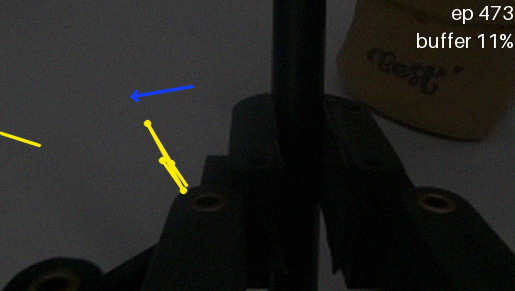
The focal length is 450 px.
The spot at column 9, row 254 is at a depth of 169 millimetres.
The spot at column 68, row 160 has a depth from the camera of 202 millimetres.
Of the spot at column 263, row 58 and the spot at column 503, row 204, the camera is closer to the spot at column 503, row 204.
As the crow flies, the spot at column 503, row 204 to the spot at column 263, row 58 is 141 millimetres.
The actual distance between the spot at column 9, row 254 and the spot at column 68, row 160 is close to 48 millimetres.
